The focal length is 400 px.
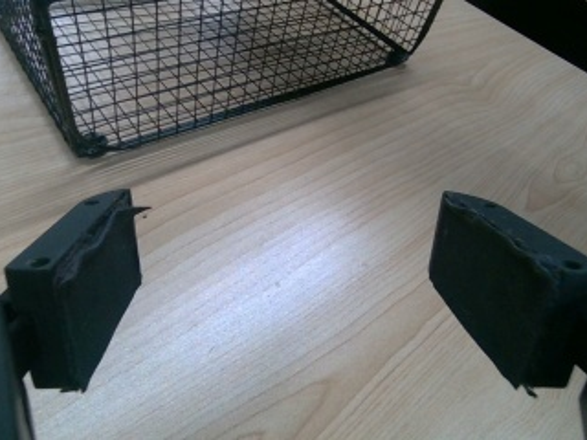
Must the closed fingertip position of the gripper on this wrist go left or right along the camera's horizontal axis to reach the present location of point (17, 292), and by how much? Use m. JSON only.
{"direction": "left", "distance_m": 0.043}

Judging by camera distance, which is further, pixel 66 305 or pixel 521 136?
pixel 521 136

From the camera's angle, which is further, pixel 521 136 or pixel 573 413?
pixel 521 136

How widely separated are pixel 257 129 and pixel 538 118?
0.907 feet

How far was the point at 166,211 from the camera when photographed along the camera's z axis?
0.740ft

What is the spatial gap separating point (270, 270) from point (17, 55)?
237 mm

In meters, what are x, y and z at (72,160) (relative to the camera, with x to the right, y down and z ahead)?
(-0.134, -0.036, 0.231)

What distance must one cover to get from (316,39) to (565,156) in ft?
0.80

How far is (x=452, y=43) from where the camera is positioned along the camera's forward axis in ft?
1.49

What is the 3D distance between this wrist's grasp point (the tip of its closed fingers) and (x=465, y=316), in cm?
5.3

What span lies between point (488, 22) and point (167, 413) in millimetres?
559

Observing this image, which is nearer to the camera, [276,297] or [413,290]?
[276,297]

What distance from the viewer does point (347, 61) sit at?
0.38 metres

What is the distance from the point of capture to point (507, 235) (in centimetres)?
8.2

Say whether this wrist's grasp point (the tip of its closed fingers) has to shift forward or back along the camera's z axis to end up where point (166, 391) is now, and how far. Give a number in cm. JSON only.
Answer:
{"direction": "forward", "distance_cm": 6.1}

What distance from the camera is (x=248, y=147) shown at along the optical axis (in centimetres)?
27.5

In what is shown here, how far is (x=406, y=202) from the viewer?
278mm

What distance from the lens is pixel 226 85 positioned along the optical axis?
0.31 meters

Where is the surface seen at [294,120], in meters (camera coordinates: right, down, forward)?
(0.000, -0.076, 0.305)

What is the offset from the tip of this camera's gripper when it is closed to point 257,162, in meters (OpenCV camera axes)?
(-0.020, -0.034, 0.160)

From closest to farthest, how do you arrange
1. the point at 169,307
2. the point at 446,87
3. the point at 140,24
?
the point at 169,307 < the point at 140,24 < the point at 446,87

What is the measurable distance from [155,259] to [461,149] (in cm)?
25.6

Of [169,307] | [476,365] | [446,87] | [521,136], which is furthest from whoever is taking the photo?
[446,87]

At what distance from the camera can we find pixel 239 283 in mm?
210

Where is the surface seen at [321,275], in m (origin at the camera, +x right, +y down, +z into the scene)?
(0.015, 0.031, 0.226)

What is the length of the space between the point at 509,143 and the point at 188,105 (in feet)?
0.88

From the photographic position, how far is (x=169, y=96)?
0.29 meters
